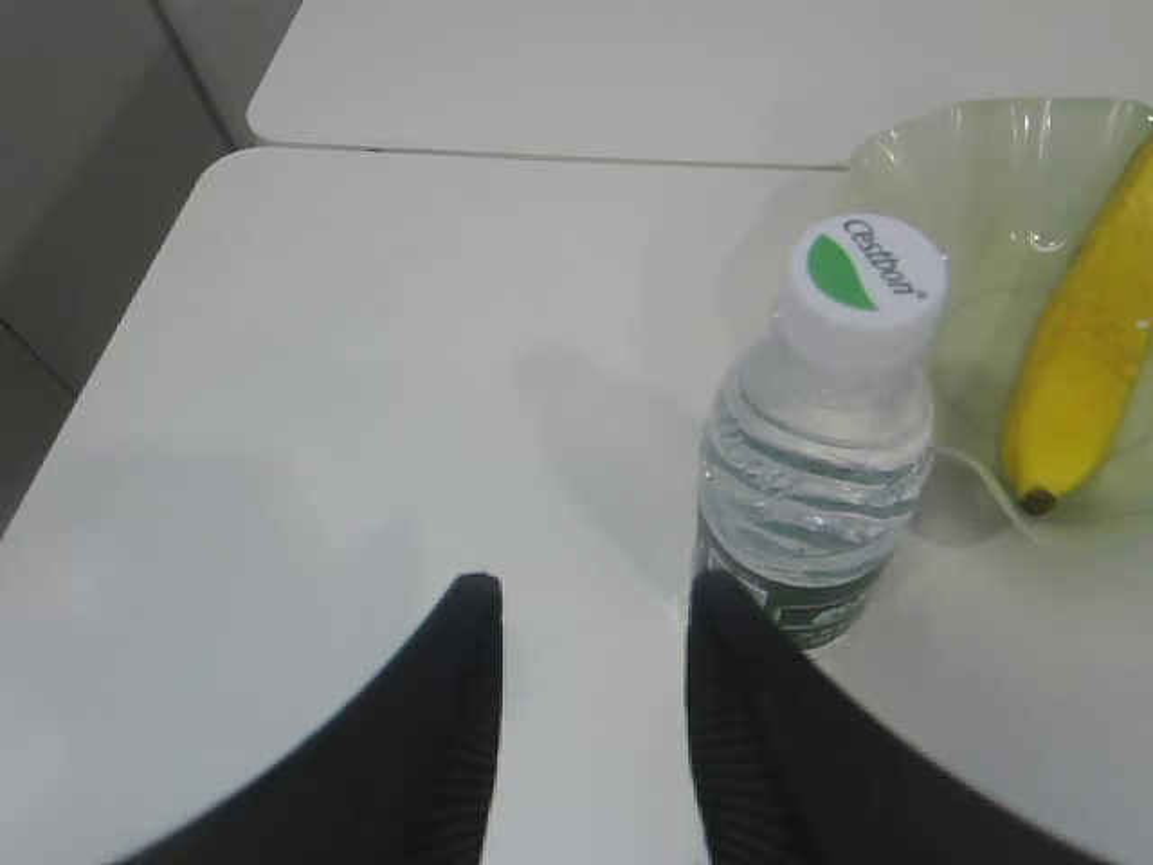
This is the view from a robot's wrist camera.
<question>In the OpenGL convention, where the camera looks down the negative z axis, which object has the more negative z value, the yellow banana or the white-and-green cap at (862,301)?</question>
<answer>the yellow banana</answer>
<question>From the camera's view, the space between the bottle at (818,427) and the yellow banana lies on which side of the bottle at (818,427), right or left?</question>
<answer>right</answer>
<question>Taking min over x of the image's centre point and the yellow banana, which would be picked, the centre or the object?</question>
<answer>the centre</answer>
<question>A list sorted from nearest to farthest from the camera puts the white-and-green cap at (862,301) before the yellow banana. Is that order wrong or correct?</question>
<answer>correct</answer>
